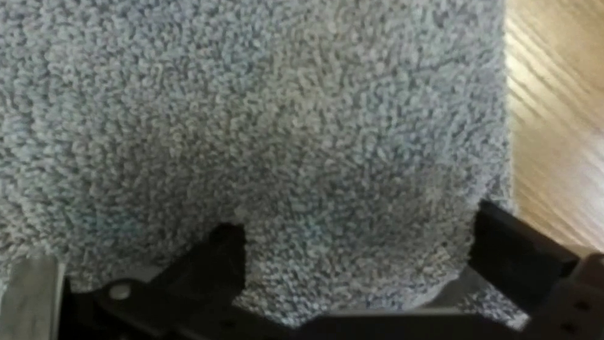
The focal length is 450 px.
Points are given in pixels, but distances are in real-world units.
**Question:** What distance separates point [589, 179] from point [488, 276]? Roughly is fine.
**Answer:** 0.07 m

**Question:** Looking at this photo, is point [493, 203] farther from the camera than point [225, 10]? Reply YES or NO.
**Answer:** YES

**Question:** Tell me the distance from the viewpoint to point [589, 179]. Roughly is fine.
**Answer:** 0.19 m

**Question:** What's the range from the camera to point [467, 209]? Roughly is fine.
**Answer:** 0.16 m

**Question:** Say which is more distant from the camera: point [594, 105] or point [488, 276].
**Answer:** point [594, 105]

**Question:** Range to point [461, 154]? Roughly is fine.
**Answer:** 0.15 m

